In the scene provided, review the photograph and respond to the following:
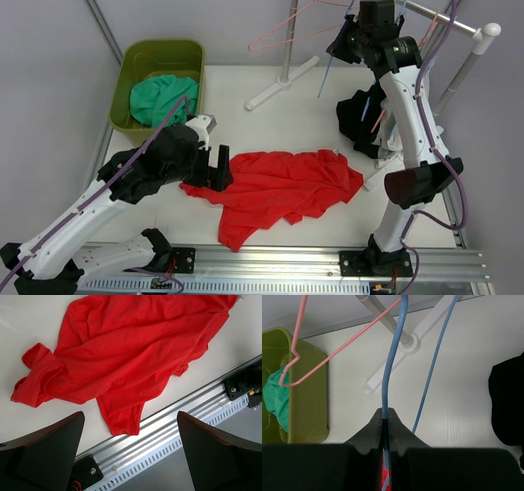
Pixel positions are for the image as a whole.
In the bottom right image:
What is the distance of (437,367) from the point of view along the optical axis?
47.7 cm

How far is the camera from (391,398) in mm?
525

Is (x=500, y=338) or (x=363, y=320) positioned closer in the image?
(x=500, y=338)

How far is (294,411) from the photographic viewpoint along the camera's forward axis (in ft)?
1.51

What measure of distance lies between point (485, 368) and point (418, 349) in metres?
0.18

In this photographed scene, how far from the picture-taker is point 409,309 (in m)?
0.53

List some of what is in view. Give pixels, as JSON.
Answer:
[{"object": "blue hanger", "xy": [389, 371]}]

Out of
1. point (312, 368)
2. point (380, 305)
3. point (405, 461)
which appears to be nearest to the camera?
point (405, 461)

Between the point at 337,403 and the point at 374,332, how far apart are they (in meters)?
0.26

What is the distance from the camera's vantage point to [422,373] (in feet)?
1.62

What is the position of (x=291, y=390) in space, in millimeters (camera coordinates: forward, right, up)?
(455, -265, 6)

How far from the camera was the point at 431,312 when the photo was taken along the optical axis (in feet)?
1.55

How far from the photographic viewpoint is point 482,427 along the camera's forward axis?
1.399 ft

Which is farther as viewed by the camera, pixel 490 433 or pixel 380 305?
pixel 490 433

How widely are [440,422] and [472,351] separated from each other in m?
0.19

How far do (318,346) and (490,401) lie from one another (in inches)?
23.28

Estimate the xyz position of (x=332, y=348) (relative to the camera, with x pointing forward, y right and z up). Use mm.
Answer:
(629, -215, 157)

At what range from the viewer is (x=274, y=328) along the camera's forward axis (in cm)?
49.7
